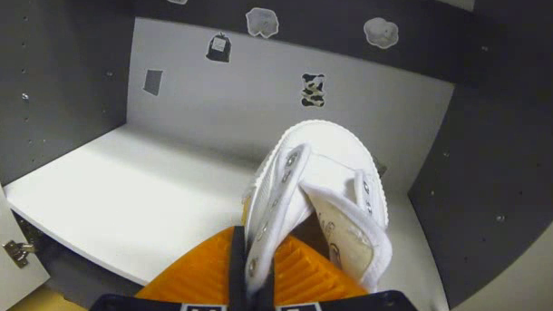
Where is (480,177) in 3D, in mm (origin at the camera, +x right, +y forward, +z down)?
(218, 253, 41)

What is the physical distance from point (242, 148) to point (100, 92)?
0.240 metres

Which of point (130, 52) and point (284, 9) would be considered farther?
point (130, 52)

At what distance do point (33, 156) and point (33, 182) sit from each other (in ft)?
0.122

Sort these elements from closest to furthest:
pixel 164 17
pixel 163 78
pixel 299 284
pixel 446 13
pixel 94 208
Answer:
pixel 299 284 → pixel 94 208 → pixel 446 13 → pixel 164 17 → pixel 163 78

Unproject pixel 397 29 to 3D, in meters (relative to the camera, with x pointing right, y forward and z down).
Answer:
(0.167, 0.328, -0.179)

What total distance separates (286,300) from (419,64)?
0.371m

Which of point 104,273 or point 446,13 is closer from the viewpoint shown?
point 446,13

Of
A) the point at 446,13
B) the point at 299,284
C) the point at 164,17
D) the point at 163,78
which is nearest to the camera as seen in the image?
the point at 299,284

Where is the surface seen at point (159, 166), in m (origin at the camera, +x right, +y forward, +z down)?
(-0.160, 0.378, 0.022)

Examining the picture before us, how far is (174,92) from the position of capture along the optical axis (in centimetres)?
42.0

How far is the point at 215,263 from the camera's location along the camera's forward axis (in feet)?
0.372

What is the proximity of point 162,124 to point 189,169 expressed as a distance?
0.395ft

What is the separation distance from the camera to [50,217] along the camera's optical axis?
231mm

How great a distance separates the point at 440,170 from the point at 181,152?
37.5 centimetres

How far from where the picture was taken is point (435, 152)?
37.9cm

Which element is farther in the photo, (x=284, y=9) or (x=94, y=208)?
(x=284, y=9)

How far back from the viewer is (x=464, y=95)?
317 mm

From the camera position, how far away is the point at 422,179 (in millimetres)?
399

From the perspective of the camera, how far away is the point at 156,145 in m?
0.425

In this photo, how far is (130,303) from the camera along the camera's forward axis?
0.234 feet

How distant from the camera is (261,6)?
0.339 metres

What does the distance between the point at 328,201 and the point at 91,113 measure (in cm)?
37.9
